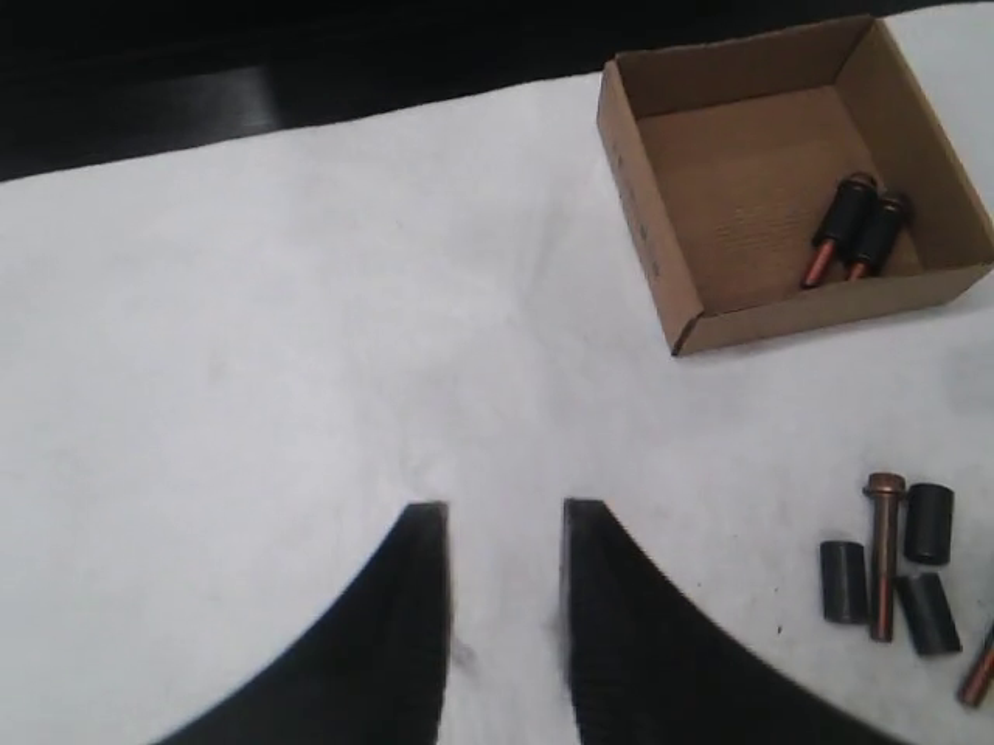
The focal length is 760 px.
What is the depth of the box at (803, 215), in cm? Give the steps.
Physical size ≈ 15.8 cm
Endpoints: (767, 35), (826, 327)
Apparent size = √((826 - 767)² + (327 - 35)²) = 298 px
Depth = focal length · physical size / apparent size = 760 · 15.8 / 298 = 40.3 cm
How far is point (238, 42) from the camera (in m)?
0.475
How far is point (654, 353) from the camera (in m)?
0.394
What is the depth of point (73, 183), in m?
0.434
